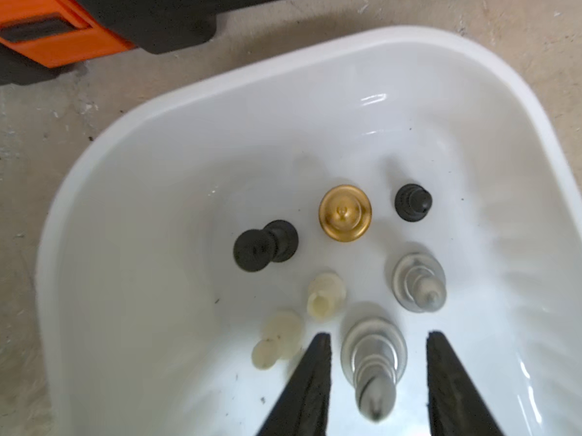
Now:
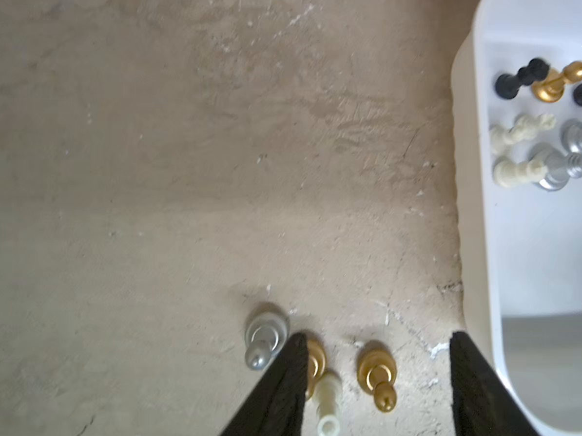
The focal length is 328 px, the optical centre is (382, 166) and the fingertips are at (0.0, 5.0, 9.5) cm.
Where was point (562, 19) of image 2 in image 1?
[303, 122]
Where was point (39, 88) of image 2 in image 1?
out of view
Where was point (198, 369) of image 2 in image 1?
out of view
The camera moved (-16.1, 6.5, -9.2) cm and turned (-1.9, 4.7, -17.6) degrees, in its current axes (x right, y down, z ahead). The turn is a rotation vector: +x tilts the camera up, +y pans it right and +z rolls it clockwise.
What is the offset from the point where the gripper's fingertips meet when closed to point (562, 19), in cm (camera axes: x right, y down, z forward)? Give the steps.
Same point in image 1: (303, 122)
Lens distortion: small
Corrected for the turn = (303, 122) rotated by (1.9, -4.7, 17.6) degrees = (293, 83)
Shift in x = 293 - 562 = -269 px
Pixels from centre = 293 - 382 = -89 px
Depth = (focal length * move right - pixels from centre * move ahead) / shift = (328 * (-16.1) - (-89) * (-9.2)) / (-269) = (-5280.8 - 818.8) / (-269) = -6099.6 / (-269) = 22.7 cm
Right of the camera: about 12.5 cm
Down from the camera: about -9.6 cm
From the fingertips = (right, down, depth) - fingertips = (12.5, -9.6, 22.7) - (0.0, 5.0, 9.5) = (12.5, -14.6, 13.2) cm
Between the fingers? no
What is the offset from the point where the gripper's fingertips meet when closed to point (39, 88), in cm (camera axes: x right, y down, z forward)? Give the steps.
Same point in image 1: out of view, so can't triangulate
Depth: about 19.6 cm
Right of the camera: about -20.6 cm
Down from the camera: about -4.4 cm
From the fingertips = (right, down, depth) - fingertips = (-20.6, -4.4, 19.6) - (0.0, 5.0, 9.5) = (-20.6, -9.4, 10.1) cm
Between the fingers? no
